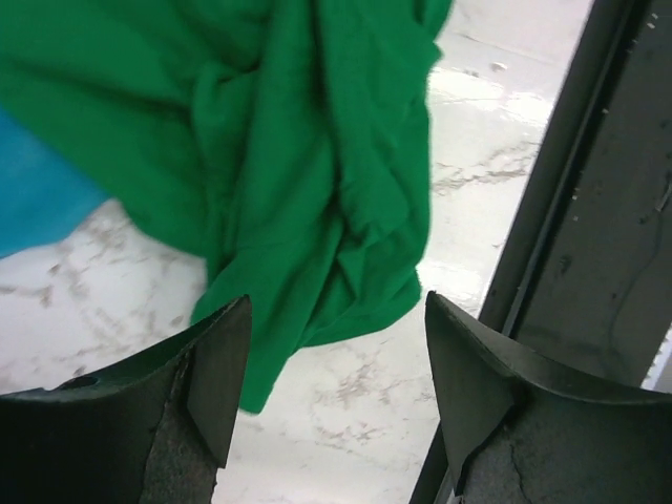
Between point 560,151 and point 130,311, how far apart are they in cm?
32.7

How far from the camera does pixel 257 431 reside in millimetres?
325

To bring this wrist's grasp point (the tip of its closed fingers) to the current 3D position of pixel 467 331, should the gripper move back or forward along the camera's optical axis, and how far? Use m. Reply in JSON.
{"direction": "back", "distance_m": 0.043}

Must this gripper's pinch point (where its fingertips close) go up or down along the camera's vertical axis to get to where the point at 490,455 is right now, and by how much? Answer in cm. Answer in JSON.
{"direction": "down", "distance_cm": 2.3}

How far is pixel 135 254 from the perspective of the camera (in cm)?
28.6

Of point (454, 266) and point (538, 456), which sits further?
point (454, 266)

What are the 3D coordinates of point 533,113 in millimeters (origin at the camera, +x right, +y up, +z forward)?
(131, 95, 278)

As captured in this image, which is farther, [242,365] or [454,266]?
[454,266]

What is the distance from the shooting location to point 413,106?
251 mm

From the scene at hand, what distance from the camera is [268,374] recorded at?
253 millimetres

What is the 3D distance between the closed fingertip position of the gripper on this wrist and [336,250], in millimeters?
109

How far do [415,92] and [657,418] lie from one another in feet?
0.71

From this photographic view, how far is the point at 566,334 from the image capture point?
316 millimetres

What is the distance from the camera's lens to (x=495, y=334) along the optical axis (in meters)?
0.10

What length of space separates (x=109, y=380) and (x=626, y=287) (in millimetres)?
346

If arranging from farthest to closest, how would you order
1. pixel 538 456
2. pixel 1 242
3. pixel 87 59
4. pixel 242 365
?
1. pixel 1 242
2. pixel 87 59
3. pixel 242 365
4. pixel 538 456

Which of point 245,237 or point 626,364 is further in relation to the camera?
point 626,364

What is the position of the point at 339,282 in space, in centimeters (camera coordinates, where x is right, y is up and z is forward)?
(-0.2, -1.9, 27.0)

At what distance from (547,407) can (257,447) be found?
315 mm

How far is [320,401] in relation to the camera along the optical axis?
0.32 m

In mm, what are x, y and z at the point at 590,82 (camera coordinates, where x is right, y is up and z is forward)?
(170, 117, 278)

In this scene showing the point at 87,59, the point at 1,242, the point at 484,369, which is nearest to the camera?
the point at 484,369

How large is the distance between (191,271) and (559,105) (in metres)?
0.28

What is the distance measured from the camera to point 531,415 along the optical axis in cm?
6.6

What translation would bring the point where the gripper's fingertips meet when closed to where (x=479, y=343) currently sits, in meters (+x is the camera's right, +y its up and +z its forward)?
(0.034, -0.003, -0.053)

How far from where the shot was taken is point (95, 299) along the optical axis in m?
0.29
